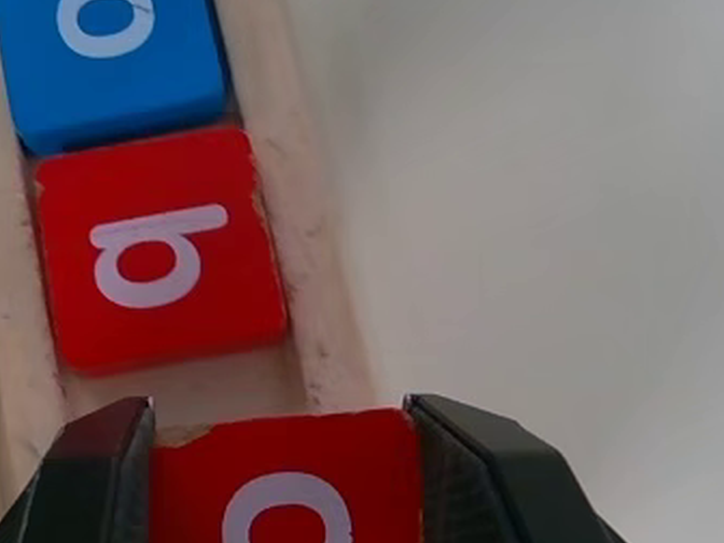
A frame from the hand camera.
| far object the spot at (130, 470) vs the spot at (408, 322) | The spot at (408, 322). |
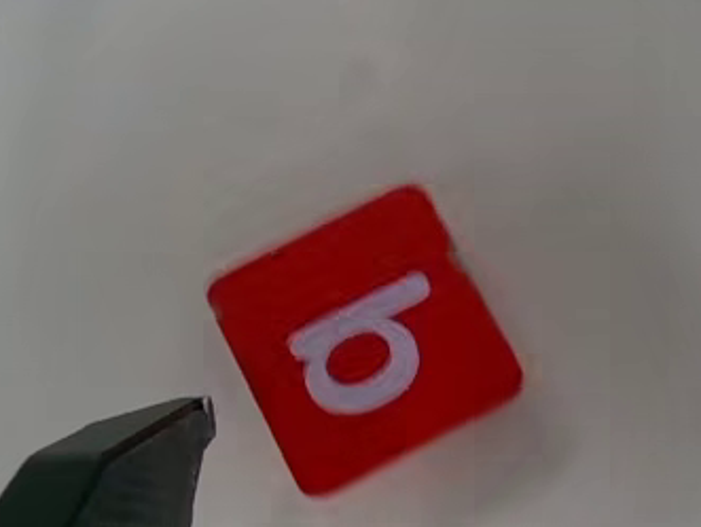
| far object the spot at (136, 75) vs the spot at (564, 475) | The spot at (136, 75). |
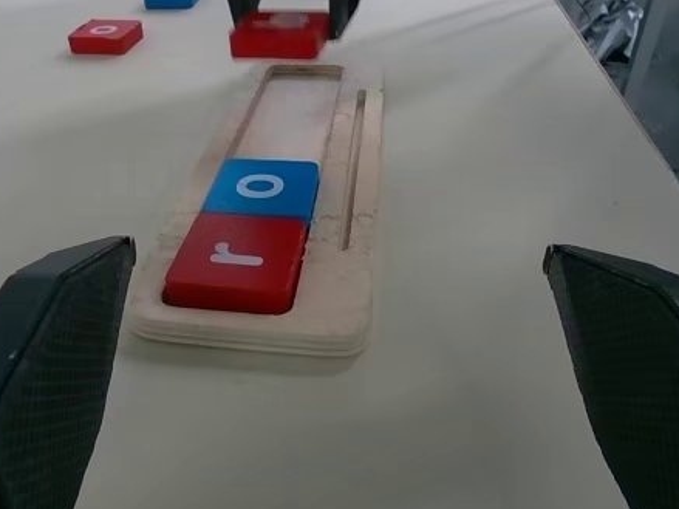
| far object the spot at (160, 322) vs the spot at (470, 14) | The spot at (470, 14). |
